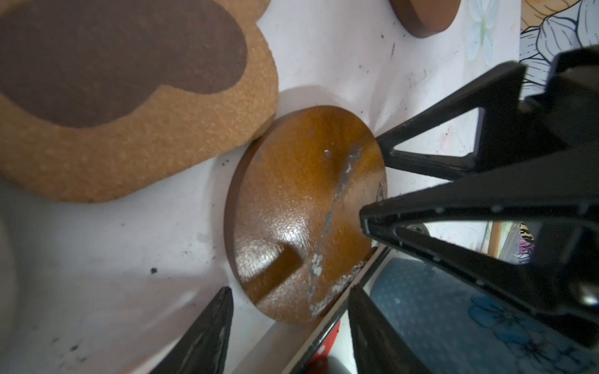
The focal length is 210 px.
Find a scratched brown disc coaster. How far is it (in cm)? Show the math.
Pixel: (310, 172)
Edges: (277, 319), (327, 106)
Span in pixels = √((327 - 277)² + (319 - 106)²) = 219 px
True span ≈ 10.2 cm
Depth = focal length · true span / span in pixels = 210 · 10.2 / 219 = 9.8 cm
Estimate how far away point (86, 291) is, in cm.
6.9
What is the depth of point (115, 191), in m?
0.066
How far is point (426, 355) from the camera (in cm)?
11.8
